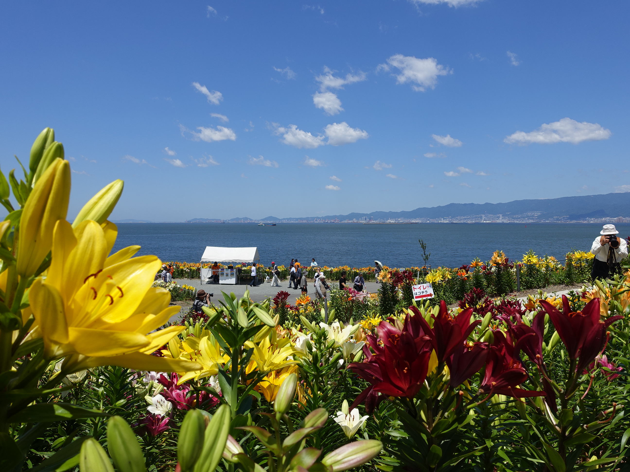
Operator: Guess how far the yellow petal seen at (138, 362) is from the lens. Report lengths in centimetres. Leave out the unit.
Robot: 34.0
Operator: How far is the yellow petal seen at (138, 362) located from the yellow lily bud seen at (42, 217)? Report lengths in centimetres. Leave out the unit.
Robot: 13.6
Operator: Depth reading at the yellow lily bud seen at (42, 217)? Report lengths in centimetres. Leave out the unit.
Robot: 34.2
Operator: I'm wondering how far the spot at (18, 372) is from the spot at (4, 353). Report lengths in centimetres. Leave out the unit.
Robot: 2.4
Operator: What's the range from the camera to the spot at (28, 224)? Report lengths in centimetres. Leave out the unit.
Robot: 33.4
